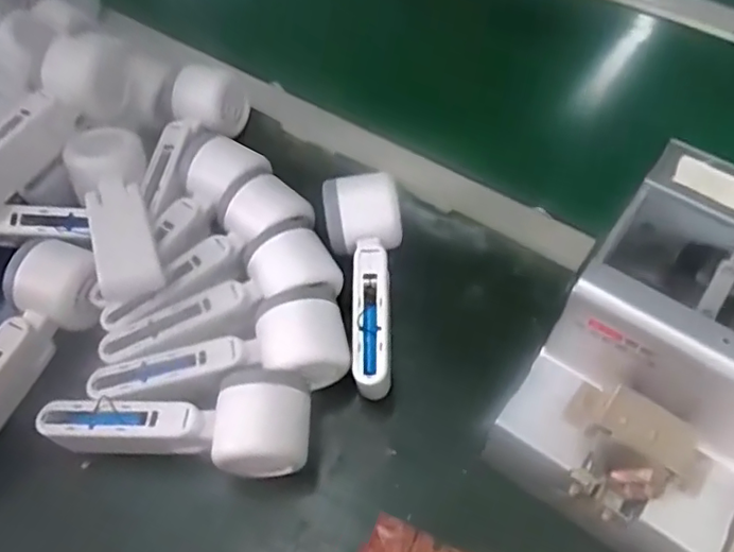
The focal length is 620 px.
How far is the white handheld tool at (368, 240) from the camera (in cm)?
43.6
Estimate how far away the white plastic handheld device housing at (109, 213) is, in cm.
43.5
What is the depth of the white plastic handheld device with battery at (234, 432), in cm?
39.0
